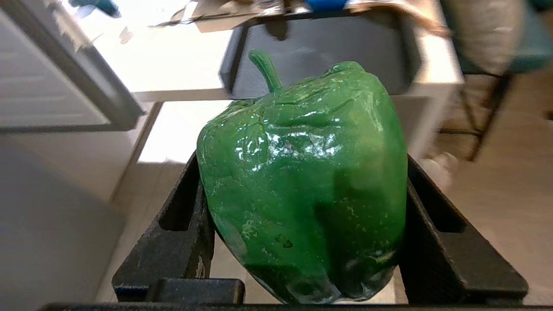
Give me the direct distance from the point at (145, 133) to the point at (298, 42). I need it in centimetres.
about 138.2 centimetres
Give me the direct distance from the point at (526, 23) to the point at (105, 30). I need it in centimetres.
about 133.2 centimetres
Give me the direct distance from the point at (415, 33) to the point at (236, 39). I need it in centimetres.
about 40.3 centimetres
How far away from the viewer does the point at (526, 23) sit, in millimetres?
about 924 millimetres
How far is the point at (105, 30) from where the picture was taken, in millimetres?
about 809 millimetres
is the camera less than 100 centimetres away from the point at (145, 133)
no
